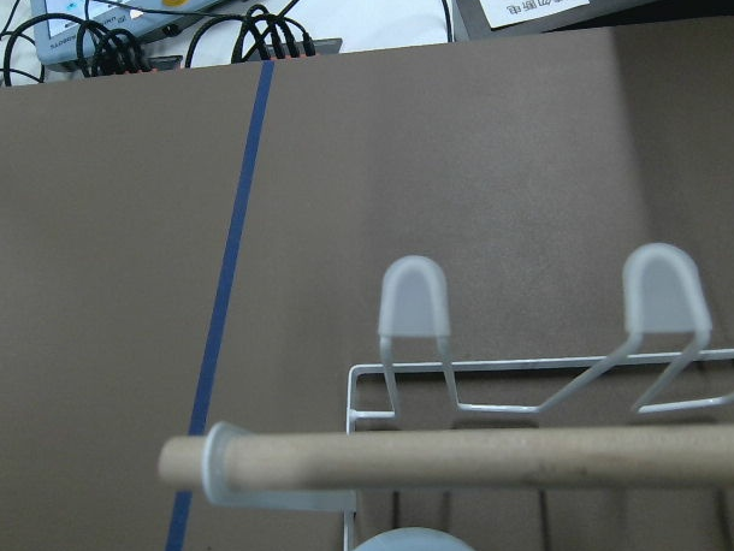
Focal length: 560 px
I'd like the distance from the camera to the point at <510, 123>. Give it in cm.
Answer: About 36.7 centimeters.
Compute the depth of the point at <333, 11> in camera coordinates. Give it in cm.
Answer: About 58.8 centimeters.
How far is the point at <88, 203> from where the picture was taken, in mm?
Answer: About 410 millimeters.
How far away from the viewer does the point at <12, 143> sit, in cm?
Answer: About 45.2 centimeters.
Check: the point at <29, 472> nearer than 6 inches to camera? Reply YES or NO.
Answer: NO.
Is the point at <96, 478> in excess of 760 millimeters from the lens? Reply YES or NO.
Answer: NO.
